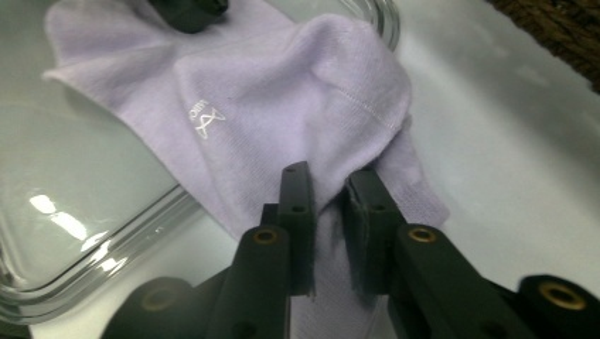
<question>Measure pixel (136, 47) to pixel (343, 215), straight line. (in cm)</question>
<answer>10</answer>
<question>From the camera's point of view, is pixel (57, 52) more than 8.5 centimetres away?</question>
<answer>yep</answer>
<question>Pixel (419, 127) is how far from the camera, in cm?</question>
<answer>12</answer>
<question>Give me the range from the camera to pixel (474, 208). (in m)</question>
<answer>0.11</answer>
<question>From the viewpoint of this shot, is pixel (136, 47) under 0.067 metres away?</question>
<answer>nope</answer>
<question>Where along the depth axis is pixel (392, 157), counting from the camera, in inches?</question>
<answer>4</answer>
